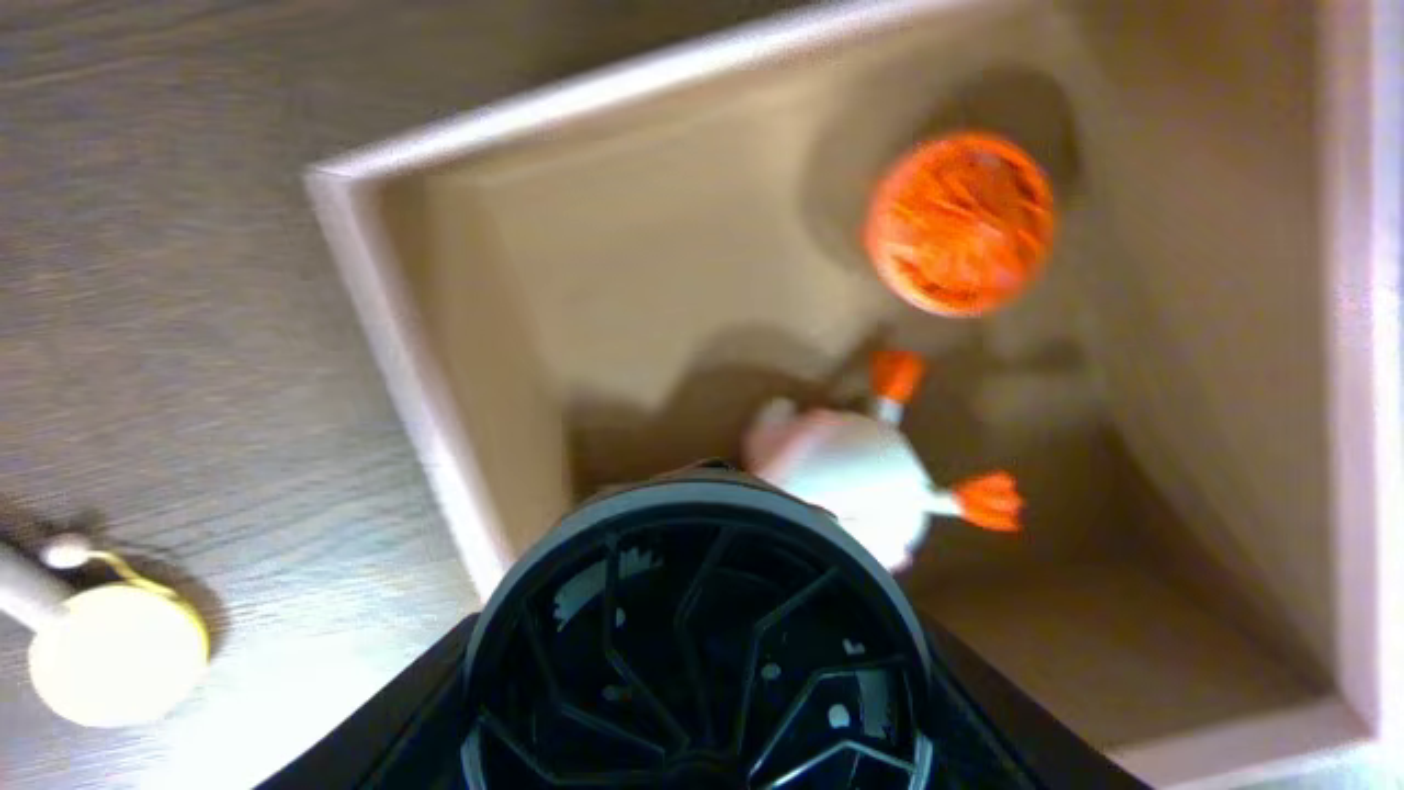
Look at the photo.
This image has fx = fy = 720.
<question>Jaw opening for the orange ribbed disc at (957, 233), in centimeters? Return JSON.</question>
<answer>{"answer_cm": 5}</answer>
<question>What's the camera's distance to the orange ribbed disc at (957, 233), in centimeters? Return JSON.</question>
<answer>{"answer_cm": 20}</answer>
